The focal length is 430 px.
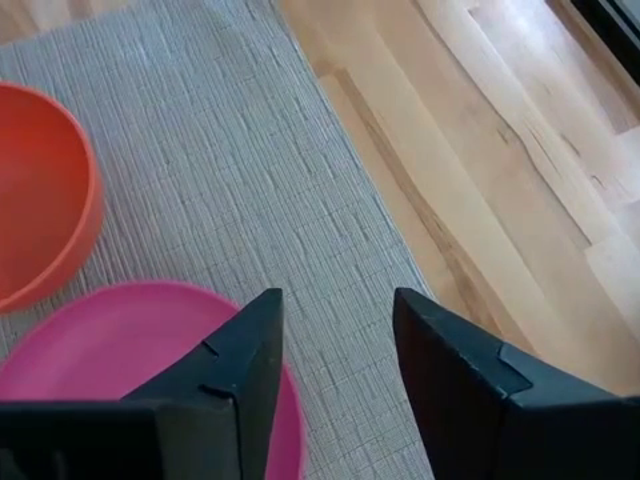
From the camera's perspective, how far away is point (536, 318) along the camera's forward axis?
315 mm

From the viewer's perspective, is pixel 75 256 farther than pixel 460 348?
Yes

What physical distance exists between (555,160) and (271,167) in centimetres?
23.1

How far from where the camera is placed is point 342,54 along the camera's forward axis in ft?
1.222

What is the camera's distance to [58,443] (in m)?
0.032

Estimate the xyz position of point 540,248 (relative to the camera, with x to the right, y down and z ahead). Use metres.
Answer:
(0.168, 0.007, 0.331)

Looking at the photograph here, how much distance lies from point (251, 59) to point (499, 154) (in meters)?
0.221

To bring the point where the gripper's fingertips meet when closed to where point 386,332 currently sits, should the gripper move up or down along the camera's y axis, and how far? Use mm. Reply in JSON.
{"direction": "down", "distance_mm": 46}

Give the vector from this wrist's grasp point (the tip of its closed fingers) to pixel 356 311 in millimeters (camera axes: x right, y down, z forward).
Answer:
(18, 32, 197)

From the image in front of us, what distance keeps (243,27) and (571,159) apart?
0.298 metres

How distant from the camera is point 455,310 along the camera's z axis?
0.312 meters

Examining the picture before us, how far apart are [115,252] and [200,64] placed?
17.2 cm

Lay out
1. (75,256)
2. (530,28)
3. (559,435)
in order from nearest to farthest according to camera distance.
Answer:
1. (559,435)
2. (75,256)
3. (530,28)

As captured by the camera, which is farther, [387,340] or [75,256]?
[387,340]

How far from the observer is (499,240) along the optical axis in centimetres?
33.0

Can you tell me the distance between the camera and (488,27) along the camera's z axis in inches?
15.41

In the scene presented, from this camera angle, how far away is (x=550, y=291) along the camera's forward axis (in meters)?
0.321

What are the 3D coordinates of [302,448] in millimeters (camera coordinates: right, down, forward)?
(-12, 132, 271)

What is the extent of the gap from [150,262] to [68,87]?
0.553 ft

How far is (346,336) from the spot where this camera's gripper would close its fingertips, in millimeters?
198

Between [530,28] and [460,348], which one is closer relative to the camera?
[460,348]

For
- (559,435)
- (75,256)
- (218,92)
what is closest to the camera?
(559,435)

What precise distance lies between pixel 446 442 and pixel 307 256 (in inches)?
9.48

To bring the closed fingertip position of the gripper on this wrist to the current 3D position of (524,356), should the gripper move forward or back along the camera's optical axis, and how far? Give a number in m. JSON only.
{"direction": "back", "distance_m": 0.038}

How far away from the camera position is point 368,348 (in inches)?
11.78

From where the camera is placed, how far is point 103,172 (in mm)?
325

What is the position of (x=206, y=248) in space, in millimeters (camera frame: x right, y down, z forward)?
(-83, 6, 312)
